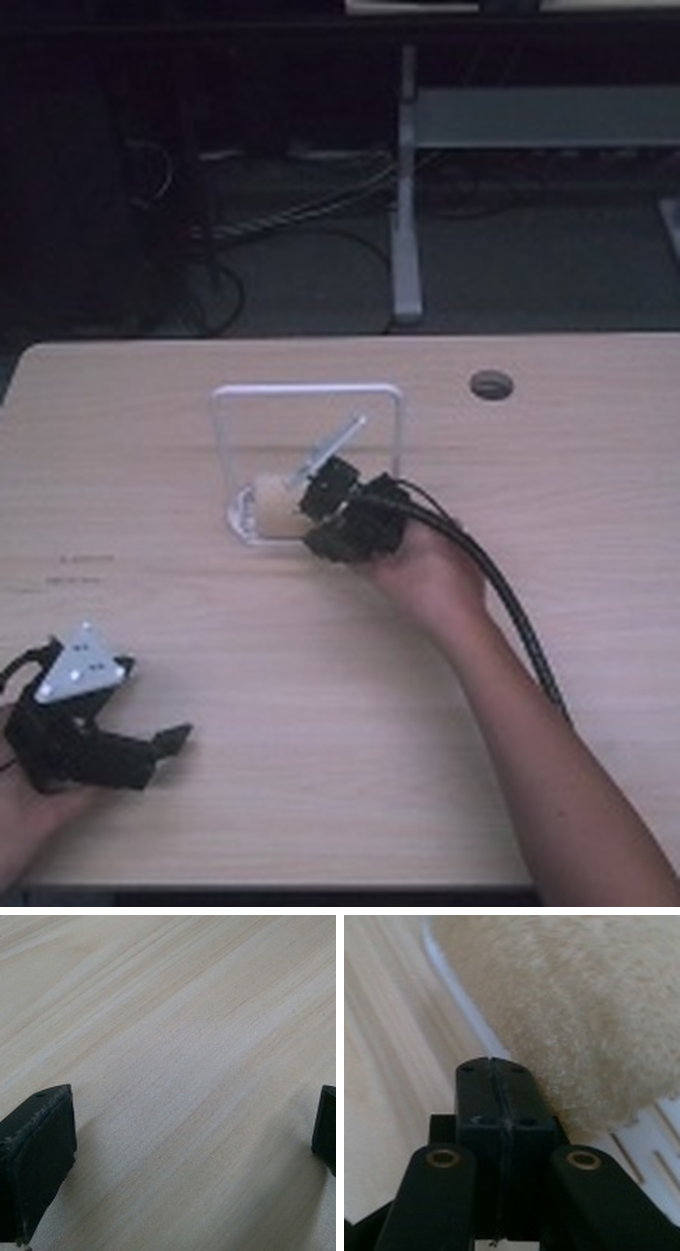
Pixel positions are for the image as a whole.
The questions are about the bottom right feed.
* **range to the point at <398, 961>:** 14.0 cm
* **camera proximity the point at <669, 1174> vs the point at <428, 1196>:** the point at <428, 1196>
* **the point at <362, 933> distance from viewpoint:** 14.0 cm
* **the point at <428, 1196> → the point at <398, 961> length:** 10.2 cm
* **estimated depth of the point at <398, 1168>:** 12.3 cm
